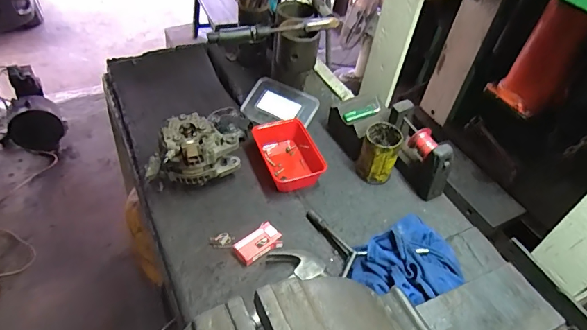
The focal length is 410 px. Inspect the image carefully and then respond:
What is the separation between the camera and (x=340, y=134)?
36.38 inches

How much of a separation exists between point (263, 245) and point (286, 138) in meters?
0.29

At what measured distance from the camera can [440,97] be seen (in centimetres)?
139.3

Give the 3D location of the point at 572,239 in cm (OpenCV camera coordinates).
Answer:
(52.7, 14.1, 76.6)

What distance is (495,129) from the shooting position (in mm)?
1453

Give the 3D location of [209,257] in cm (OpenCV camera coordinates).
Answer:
(-15.2, 16.7, 73.0)

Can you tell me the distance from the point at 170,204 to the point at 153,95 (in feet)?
1.18

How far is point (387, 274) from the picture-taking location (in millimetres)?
644

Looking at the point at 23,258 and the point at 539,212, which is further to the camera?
the point at 23,258

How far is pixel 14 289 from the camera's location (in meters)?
1.47

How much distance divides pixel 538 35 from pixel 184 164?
0.75m

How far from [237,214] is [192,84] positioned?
1.448ft

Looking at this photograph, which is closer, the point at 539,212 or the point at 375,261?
the point at 375,261

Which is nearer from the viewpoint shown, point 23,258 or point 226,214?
point 226,214

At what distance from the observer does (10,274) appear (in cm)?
150.4

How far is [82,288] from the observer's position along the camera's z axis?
150.7 cm

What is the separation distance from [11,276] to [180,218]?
3.695 ft

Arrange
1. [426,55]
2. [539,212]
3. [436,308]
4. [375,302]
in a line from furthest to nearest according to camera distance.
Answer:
[426,55], [539,212], [436,308], [375,302]

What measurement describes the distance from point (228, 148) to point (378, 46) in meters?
0.61

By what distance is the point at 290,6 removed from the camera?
0.94 m

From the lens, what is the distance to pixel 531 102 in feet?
2.89

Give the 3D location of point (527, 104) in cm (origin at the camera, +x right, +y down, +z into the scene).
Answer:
(51.2, -13.3, 88.7)

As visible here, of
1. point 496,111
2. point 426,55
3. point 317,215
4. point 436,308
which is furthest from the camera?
point 426,55
